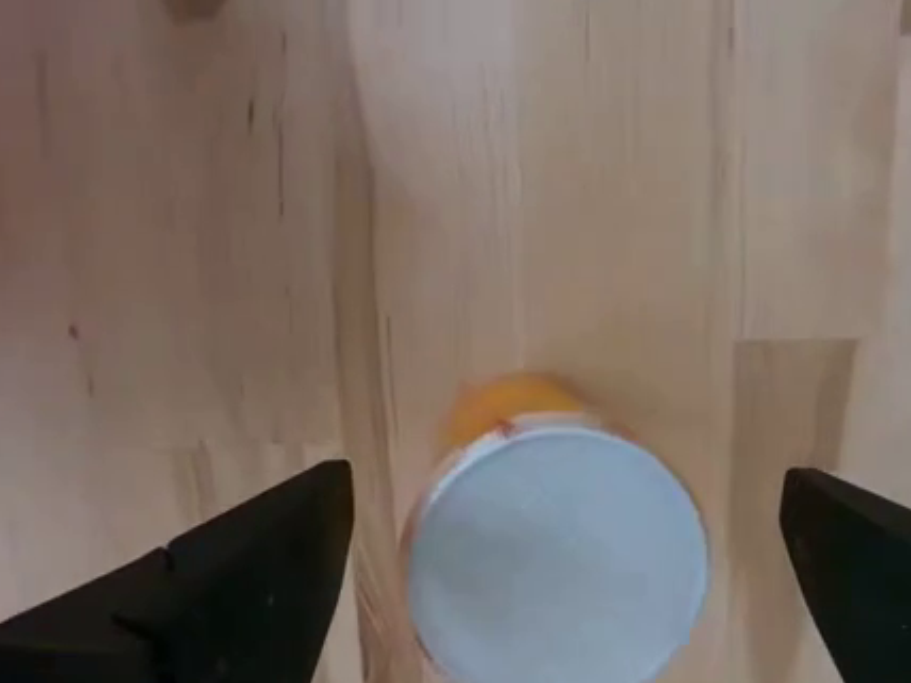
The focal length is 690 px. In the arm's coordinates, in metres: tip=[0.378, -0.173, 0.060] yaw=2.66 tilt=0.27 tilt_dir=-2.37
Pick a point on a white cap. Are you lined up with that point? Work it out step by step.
White cap: pixel (556, 567)
Spot straight below the gripper: (578, 502)
Error right in the picture ~ -0.005 m
Error up in the picture ~ -0.007 m
Picture right, in the arm's axes = (cos(yaw), sin(yaw)) = (cos(2.66), sin(2.66)) = (-0.886, 0.463)
Picture up, in the arm's axes = (-sin(yaw), cos(yaw)) = (-0.463, -0.886)
Move = error right * picture right + error up * picture up = -0.005 * (-0.886, 0.463) + (-0.007) * (-0.463, -0.886) = (0.008, 0.004) m
Goal = tip + move = (0.378, -0.173) + (0.008, 0.004) = (0.386, -0.169) m
Distance to move = sqrt(0.008**2 + 0.004**2) = 0.009 m
Lined up (within 0.02 m)? 0.009 < 0.02, so yes
